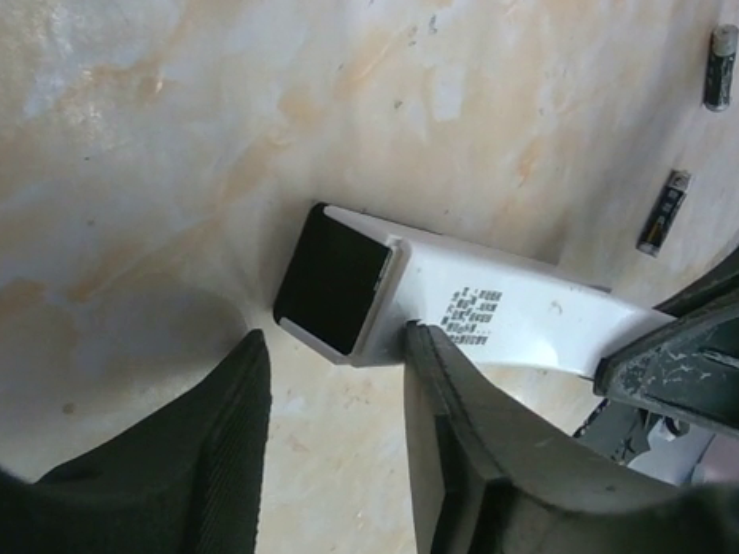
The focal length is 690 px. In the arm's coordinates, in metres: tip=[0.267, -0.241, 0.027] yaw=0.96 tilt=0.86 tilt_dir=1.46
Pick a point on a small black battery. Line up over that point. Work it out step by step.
Small black battery: pixel (723, 40)
Going straight down, the gripper lands at: (345, 342)
Offset right in the picture ≈ 0.236 m
Offset up in the picture ≈ 0.031 m
Picture right, in the arm's axes = (cos(yaw), sin(yaw)) = (cos(0.96), sin(0.96)) = (0.574, 0.819)
Picture up, in the arm's axes = (-sin(yaw), cos(yaw)) = (-0.819, 0.574)
Move = offset right × picture right + offset up × picture up = 0.236 × (0.574, 0.819) + 0.031 × (-0.819, 0.574) = (0.110, 0.211) m
New position = tip + move = (0.267, -0.241) + (0.110, 0.211) = (0.377, -0.030) m
Length of the move = √(0.110² + 0.211²) = 0.238 m
Lined up before the move (within 0.02 m)? 0.238 ≥ 0.02, so no
